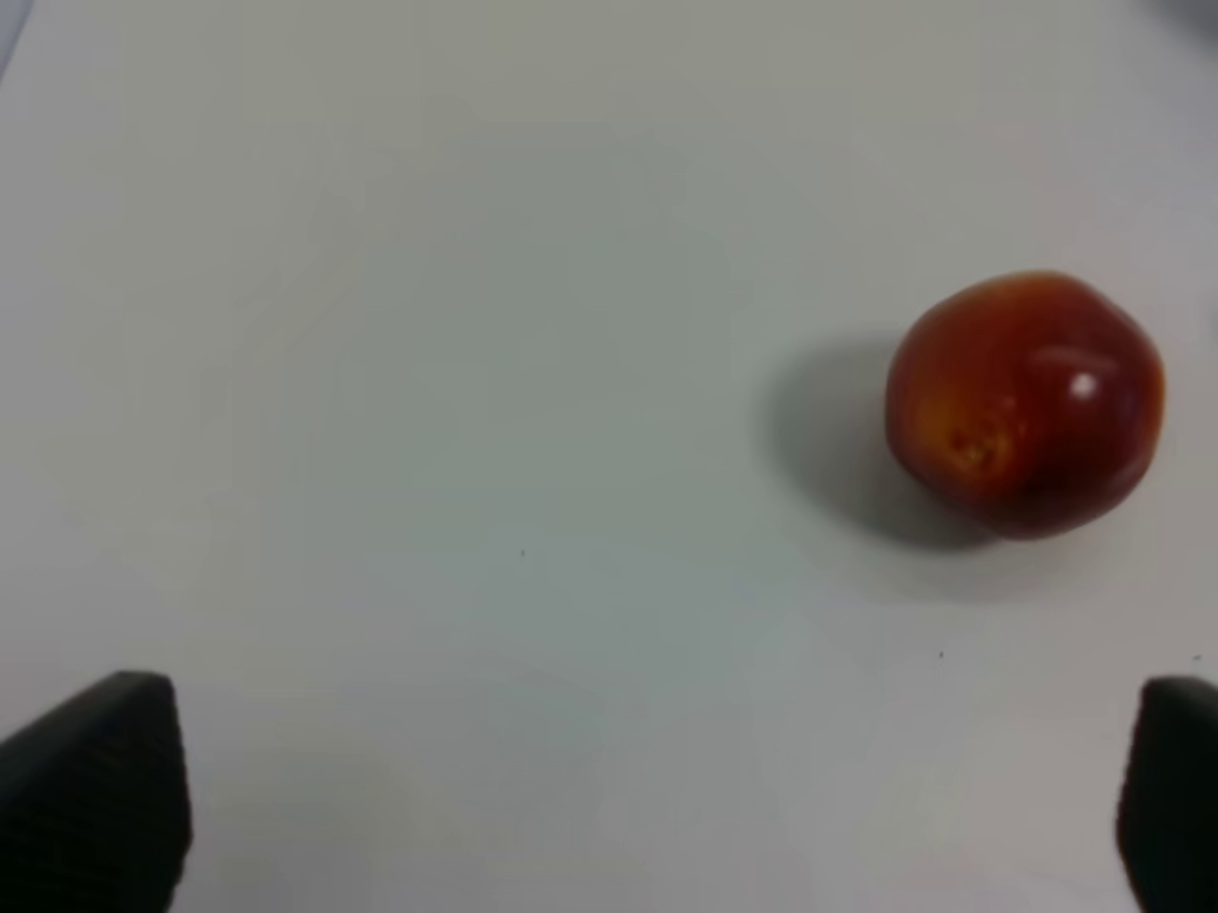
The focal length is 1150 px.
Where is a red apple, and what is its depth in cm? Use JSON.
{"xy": [1024, 385], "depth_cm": 30.8}
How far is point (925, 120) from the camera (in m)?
0.44
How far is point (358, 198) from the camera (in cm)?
42.5
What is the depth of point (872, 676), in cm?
33.9
